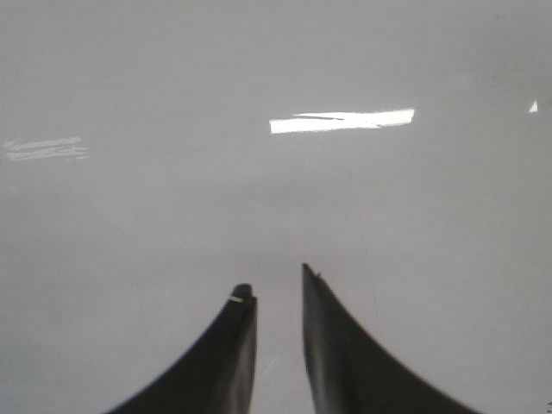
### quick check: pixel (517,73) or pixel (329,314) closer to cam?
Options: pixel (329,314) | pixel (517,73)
pixel (329,314)

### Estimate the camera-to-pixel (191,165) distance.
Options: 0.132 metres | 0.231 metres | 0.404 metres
0.404 metres

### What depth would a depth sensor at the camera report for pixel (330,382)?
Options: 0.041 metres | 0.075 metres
0.075 metres

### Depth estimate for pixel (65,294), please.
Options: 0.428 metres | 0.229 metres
0.428 metres

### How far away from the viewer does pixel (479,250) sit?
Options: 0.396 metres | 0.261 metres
0.396 metres

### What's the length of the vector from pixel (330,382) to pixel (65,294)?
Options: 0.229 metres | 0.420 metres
0.420 metres

